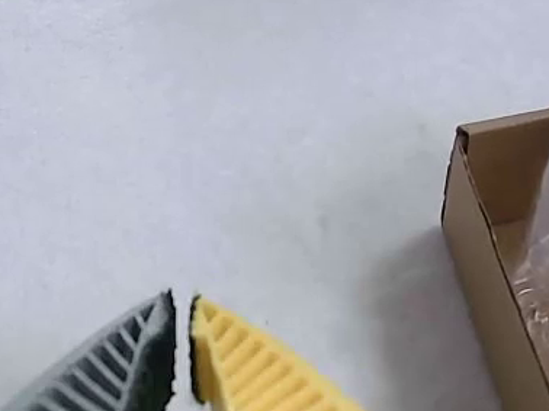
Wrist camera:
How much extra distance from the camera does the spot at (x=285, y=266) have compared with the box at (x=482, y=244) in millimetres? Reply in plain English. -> Looks like 50 mm.
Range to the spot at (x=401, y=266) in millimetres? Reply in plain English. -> 242 mm.
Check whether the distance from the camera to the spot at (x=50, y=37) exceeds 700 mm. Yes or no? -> no
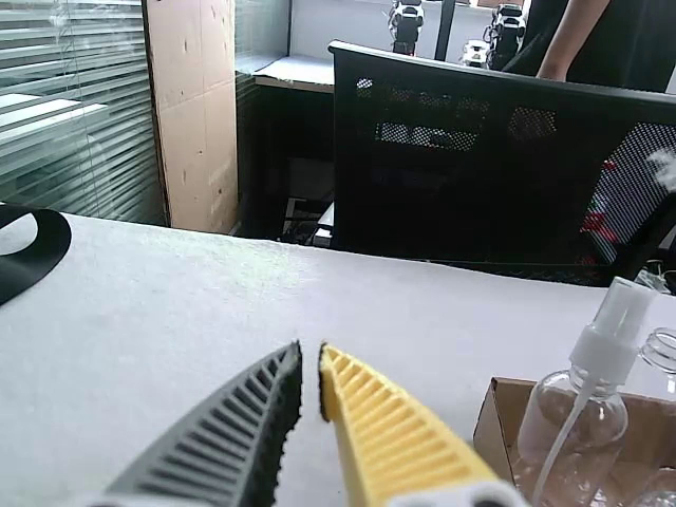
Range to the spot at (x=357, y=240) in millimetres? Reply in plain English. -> 700 mm.
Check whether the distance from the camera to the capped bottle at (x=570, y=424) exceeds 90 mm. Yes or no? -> yes
